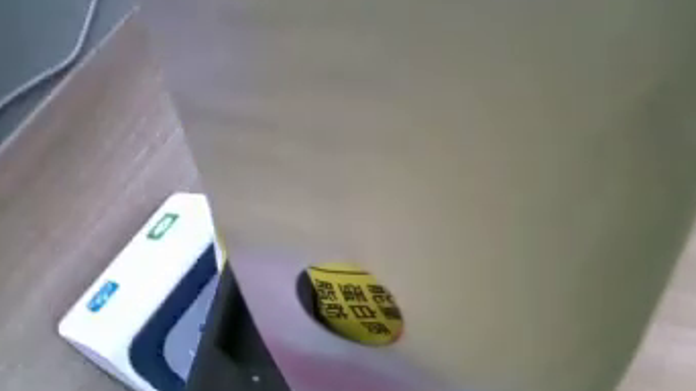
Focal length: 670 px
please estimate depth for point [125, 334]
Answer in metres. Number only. 0.292
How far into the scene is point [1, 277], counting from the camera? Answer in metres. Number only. 0.298
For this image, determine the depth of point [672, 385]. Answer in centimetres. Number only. 52.8
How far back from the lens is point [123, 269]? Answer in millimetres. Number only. 322
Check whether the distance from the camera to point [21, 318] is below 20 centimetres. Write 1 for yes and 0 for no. 0
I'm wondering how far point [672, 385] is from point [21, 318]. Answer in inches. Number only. 18.4
